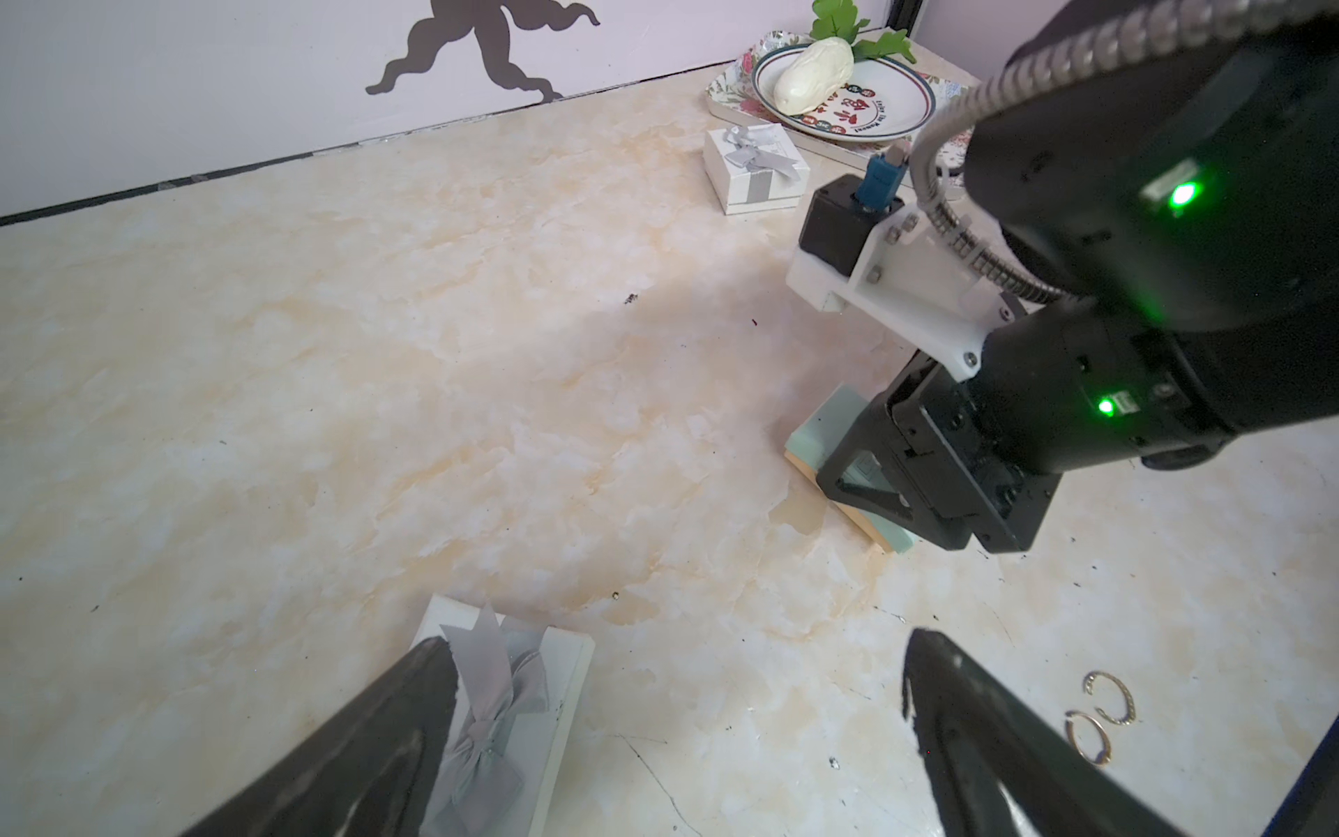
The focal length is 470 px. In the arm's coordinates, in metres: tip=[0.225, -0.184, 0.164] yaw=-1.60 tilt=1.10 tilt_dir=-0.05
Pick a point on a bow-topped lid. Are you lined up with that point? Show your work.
Bow-topped lid: pixel (501, 696)
Going straight down, the gripper lands at: (661, 721)
Gap right in the image ≈ -0.066 m
Gap up in the image ≈ 0.005 m
Image right, in the arm's axes = (cos(yaw), sin(yaw)) = (cos(-1.60), sin(-1.60)) = (-0.029, -1.000)
Image up, in the arm's axes = (-sin(yaw), cos(yaw)) = (1.000, -0.029)
Move = gap right × image right + gap up × image up = -0.066 × (-0.029, -1.000) + 0.005 × (1.000, -0.029) = (0.007, 0.066) m
New position = tip + move = (0.225, -0.184) + (0.007, 0.066) = (0.232, -0.118) m
Distance to move = √(0.007² + 0.066²) = 0.066 m
Lined up (within 0.02 m)? 0.066 ≥ 0.02, so no
